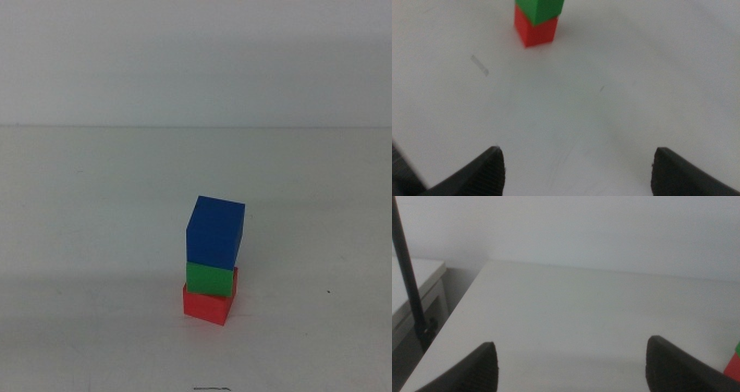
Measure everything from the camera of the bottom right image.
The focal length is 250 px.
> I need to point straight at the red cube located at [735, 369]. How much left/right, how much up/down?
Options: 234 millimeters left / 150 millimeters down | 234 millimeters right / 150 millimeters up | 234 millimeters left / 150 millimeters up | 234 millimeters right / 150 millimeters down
234 millimeters right / 150 millimeters down
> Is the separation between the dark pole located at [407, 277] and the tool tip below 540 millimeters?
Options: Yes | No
Yes
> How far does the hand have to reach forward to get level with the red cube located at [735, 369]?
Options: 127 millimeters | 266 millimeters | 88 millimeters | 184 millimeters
184 millimeters
